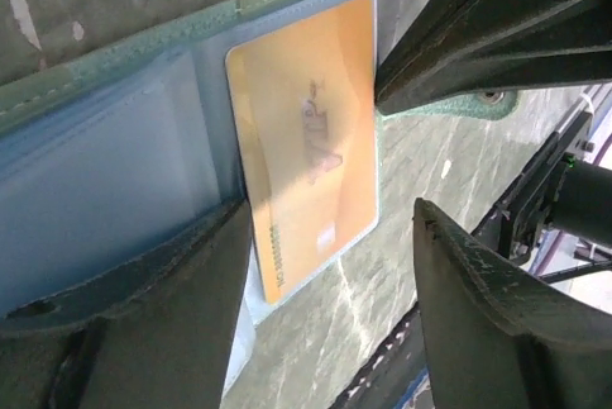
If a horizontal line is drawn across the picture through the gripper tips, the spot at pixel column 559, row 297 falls below it.
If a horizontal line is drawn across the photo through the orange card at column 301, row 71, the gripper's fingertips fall below it.
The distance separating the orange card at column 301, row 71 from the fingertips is 0.038 metres.
